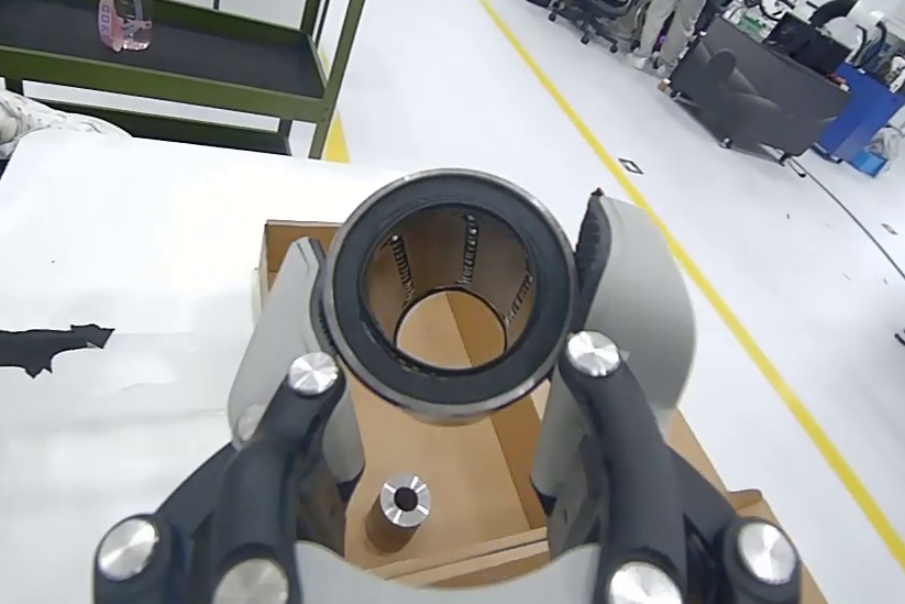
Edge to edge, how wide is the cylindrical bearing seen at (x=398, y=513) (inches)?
Approx. 1.5 in.
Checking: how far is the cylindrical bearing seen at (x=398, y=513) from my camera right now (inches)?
Approx. 14.4 in.
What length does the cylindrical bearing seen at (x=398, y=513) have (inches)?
Approx. 2.4 in.
